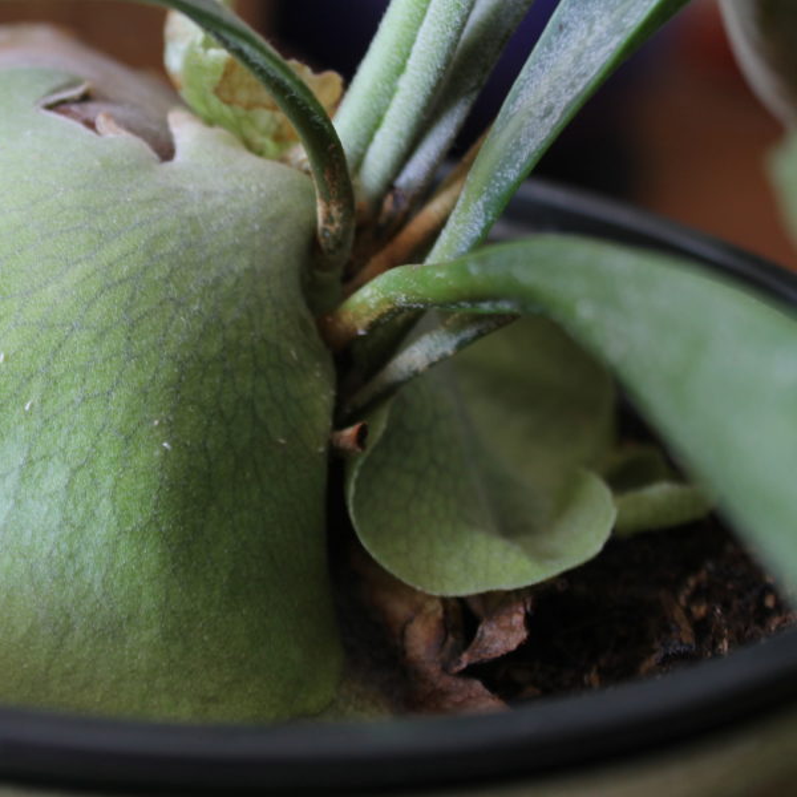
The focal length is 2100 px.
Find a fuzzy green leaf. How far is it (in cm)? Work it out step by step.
Position in the image: (490, 465)
Endpoints: (389, 569), (593, 359)
Size in pixels = sqrt((593 - 389)^2 + (569 - 359)^2) = 293 px
True size ≈ 4.1 cm
Distance = focal length * true size / size in pixels = 2100 * 4.1 / 293 = 29.4 cm
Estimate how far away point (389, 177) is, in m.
0.28
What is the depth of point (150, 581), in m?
0.26
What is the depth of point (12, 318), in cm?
25.8
